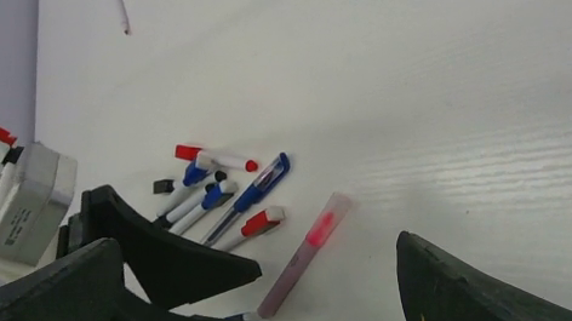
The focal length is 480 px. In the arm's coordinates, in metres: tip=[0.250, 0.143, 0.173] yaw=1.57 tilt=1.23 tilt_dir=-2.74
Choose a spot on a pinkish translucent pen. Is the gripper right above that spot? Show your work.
Pinkish translucent pen: pixel (337, 206)
Where the gripper would land: (477, 253)
Error right in the image: about -0.087 m
Error up in the image: about 0.033 m
Image right, in the arm's axes = (cos(yaw), sin(yaw)) = (cos(1.57), sin(1.57)) = (0.001, 1.000)
Image up, in the arm's axes = (-sin(yaw), cos(yaw)) = (-1.000, 0.001)
Move = error right * image right + error up * image up = -0.087 * (0.001, 1.000) + 0.033 * (-1.000, 0.001) = (-0.033, -0.087) m
New position = tip + move = (0.250, 0.143) + (-0.033, -0.087) = (0.217, 0.056) m
Length of the move = sqrt((-0.033)^2 + (-0.087)^2) = 0.093 m
Lined up (within 0.02 m)? 0.093 >= 0.02, so no
